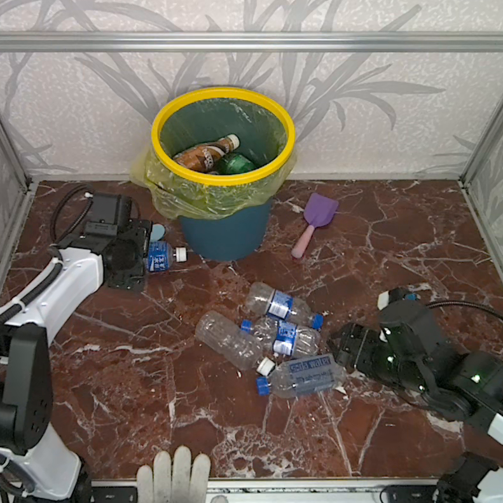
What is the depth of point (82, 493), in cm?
66.2
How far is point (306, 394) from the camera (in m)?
0.86
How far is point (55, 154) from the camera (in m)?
1.23
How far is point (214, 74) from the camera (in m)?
1.06
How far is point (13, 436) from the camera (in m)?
0.46
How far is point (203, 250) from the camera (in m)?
1.09
